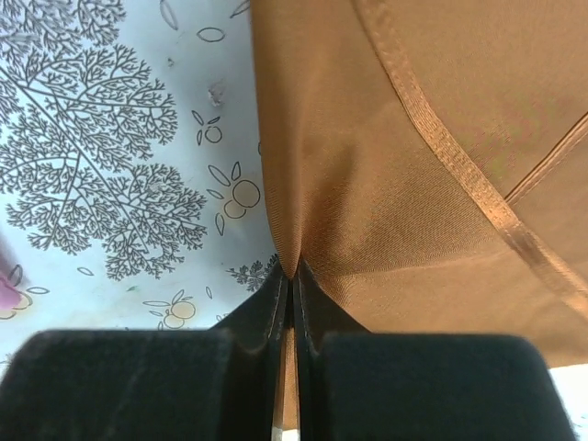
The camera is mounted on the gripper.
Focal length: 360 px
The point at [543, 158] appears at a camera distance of 14 cm.
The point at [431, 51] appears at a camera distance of 12 cm.
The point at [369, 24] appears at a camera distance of 11 cm.
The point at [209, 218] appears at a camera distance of 13 cm.
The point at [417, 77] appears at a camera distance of 12 cm.
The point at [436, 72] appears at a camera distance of 12 cm.
